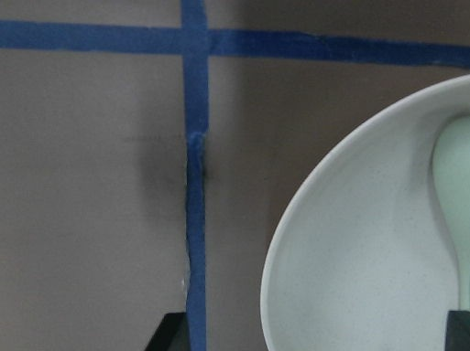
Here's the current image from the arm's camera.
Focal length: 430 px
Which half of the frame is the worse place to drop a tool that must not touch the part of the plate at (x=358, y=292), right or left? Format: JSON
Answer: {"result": "right"}
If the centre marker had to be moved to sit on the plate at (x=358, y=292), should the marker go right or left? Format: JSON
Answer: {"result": "right"}
